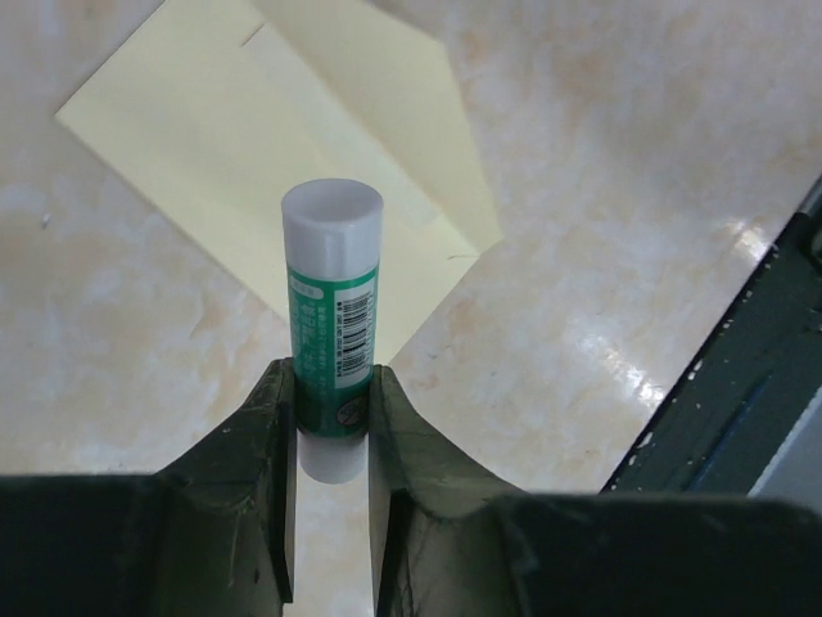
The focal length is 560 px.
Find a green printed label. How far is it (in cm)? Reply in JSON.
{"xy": [333, 305], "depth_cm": 11.0}
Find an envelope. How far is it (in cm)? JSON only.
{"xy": [257, 95], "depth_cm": 29.1}
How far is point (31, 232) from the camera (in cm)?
27.2
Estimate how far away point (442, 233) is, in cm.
33.3
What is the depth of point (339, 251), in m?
0.10
